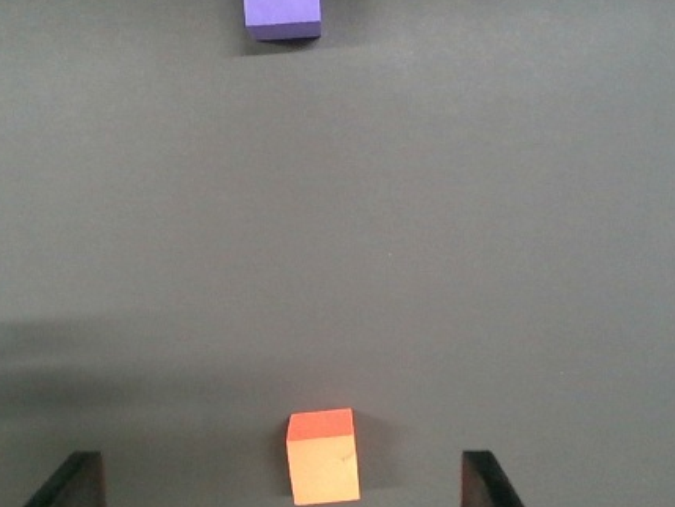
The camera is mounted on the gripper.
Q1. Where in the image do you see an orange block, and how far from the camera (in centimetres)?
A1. x=323, y=455, 54.2 centimetres

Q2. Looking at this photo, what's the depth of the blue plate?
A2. I can't tell, because I don't see any blue plate.

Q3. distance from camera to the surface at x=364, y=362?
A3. 58.6 centimetres

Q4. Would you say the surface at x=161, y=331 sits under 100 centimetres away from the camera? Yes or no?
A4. Yes

